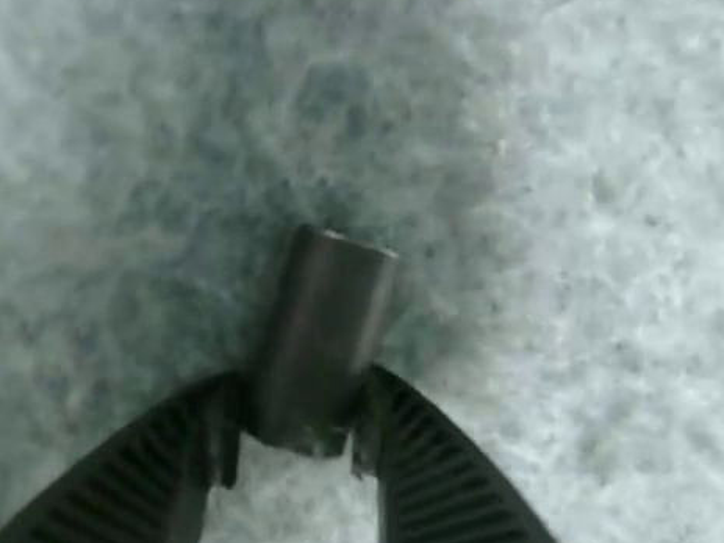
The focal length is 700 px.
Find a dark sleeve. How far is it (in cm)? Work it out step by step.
Location: (321, 332)
Endpoints: (286, 447), (351, 241)
Apparent size = √((351 - 286)² + (447 - 241)²) = 216 px
True size ≈ 3.4 cm
Depth = focal length · true size / apparent size = 700 · 3.4 / 216 = 11.0 cm
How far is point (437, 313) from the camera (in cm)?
10.8
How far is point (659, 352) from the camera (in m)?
0.116
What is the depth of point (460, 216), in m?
0.107
